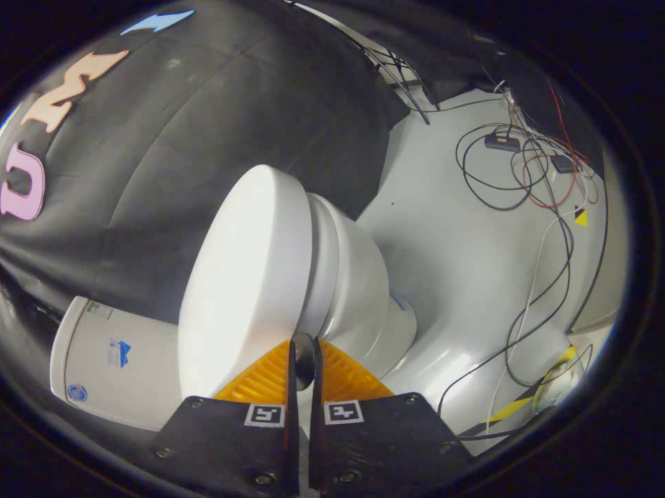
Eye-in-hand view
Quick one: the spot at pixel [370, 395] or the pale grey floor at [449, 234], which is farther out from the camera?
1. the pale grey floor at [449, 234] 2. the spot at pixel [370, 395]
1
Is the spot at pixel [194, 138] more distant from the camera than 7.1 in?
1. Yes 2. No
1
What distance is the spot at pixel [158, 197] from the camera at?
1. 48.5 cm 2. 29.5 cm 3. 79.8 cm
1
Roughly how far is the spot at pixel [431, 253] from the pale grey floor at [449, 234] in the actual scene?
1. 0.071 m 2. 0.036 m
1
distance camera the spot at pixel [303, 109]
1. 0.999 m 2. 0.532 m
2
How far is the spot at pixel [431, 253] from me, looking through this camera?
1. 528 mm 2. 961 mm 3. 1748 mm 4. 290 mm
1
